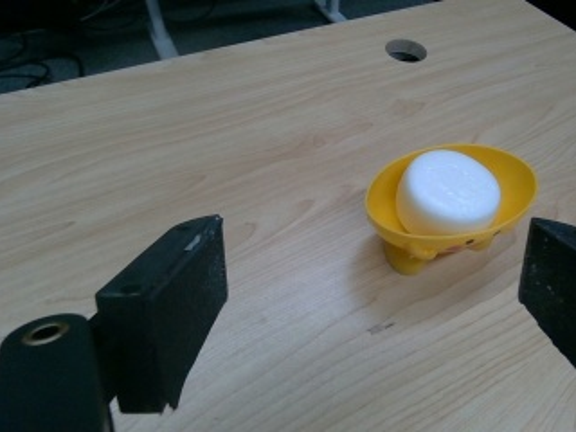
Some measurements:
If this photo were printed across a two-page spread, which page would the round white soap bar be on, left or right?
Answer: right
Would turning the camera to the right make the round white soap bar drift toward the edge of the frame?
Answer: no
